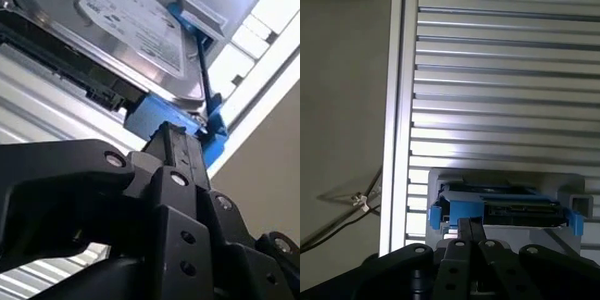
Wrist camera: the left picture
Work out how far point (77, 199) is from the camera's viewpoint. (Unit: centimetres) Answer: That's 10 centimetres.
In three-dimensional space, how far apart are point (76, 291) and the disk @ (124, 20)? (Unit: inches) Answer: 7 inches or so.
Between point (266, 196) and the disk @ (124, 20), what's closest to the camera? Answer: The disk @ (124, 20), I think.
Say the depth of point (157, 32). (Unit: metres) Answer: The depth is 0.24 metres.
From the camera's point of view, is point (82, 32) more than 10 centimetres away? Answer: yes
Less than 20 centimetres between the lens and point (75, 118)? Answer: no
